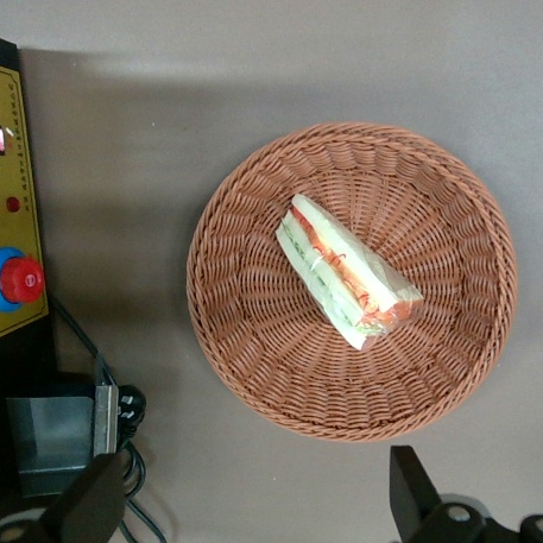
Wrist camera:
> If a slot were cut just big enough for the basket seen at x=240, y=345 to pass through lying flat, could the sandwich also pass through it?
yes
> When carrying the basket seen at x=240, y=345 past obstacles, does the arm need less clearance than with the sandwich?
no
